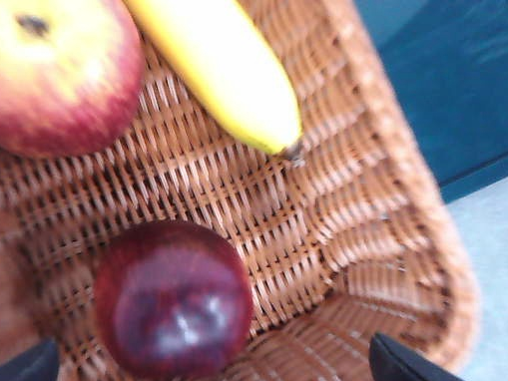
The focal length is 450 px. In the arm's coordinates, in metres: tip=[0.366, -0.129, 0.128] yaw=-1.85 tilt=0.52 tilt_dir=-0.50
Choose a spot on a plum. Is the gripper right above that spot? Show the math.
Plum: pixel (174, 298)
Spot straight below the gripper: (207, 340)
Gap right in the picture ≈ -0.012 m
Gap up in the picture ≈ 0.014 m
Picture right, in the arm's axes = (cos(yaw), sin(yaw)) = (cos(-1.85), sin(-1.85)) = (-0.276, -0.961)
Picture up, in the arm's axes = (-sin(yaw), cos(yaw)) = (0.961, -0.276)
Move = gap right × picture right + gap up × picture up = -0.012 × (-0.276, -0.961) + 0.014 × (0.961, -0.276) = (0.017, 0.008) m
New position = tip + move = (0.366, -0.129) + (0.017, 0.008) = (0.383, -0.121) m
Distance to move = √(0.017² + 0.008²) = 0.019 m
Lined up (within 0.02 m)? 0.019 < 0.02, so yes
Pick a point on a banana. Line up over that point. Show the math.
Banana: pixel (225, 69)
Spot straight below the gripper: (207, 340)
Gap right in the picture ≈ 0.009 m
Gap up in the picture ≈ 0.108 m
Picture right, in the arm's axes = (cos(yaw), sin(yaw)) = (cos(-1.85), sin(-1.85)) = (-0.276, -0.961)
Picture up, in the arm's axes = (-sin(yaw), cos(yaw)) = (0.961, -0.276)
Move = gap right × picture right + gap up × picture up = 0.009 × (-0.276, -0.961) + 0.108 × (0.961, -0.276) = (0.101, -0.038) m
New position = tip + move = (0.366, -0.129) + (0.101, -0.038) = (0.467, -0.167) m
Distance to move = √(0.101² + (-0.038)²) = 0.108 m
Lined up before the move (within 0.02 m)? 0.108 ≥ 0.02, so no
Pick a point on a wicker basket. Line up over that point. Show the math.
Wicker basket: pixel (359, 250)
Spot straight below the gripper: (207, 340)
Gap right in the picture ≈ 0.074 m
Gap up in the picture ≈ 0.037 m
Picture right, in the arm's axes = (cos(yaw), sin(yaw)) = (cos(-1.85), sin(-1.85)) = (-0.276, -0.961)
Picture up, in the arm's axes = (-sin(yaw), cos(yaw)) = (0.961, -0.276)
Move = gap right × picture right + gap up × picture up = 0.074 × (-0.276, -0.961) + 0.037 × (0.961, -0.276) = (0.015, -0.081) m
New position = tip + move = (0.366, -0.129) + (0.015, -0.081) = (0.381, -0.210) m
Distance to move = √(0.015² + (-0.081)²) = 0.082 m
Lined up before the move (within 0.02 m)? 0.082 ≥ 0.02, so no
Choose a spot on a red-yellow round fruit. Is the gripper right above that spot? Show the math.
Red-yellow round fruit: pixel (39, 75)
Spot straight below the gripper: (207, 340)
Gap right in the picture ≈ -0.056 m
Gap up in the picture ≈ 0.087 m
Picture right, in the arm's axes = (cos(yaw), sin(yaw)) = (cos(-1.85), sin(-1.85)) = (-0.276, -0.961)
Picture up, in the arm's axes = (-sin(yaw), cos(yaw)) = (0.961, -0.276)
Move = gap right × picture right + gap up × picture up = -0.056 × (-0.276, -0.961) + 0.087 × (0.961, -0.276) = (0.099, 0.030) m
New position = tip + move = (0.366, -0.129) + (0.099, 0.030) = (0.465, -0.099) m
Distance to move = √(0.099² + 0.030²) = 0.103 m
Lined up (within 0.02 m)? 0.103 ≥ 0.02, so no
